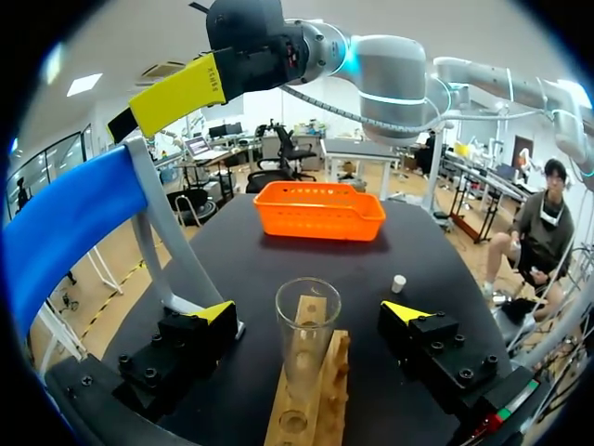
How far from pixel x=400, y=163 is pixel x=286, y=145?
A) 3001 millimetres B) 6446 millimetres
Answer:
A
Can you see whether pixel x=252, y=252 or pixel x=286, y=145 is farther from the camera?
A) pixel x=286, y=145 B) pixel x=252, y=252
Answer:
A
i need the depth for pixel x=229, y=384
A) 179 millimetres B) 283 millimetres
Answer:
A
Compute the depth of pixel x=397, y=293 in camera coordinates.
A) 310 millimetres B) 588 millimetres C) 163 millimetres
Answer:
A
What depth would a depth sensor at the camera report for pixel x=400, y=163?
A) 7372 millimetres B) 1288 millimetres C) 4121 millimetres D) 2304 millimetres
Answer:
C
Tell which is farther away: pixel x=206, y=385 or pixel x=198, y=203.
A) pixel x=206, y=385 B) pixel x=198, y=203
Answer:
B
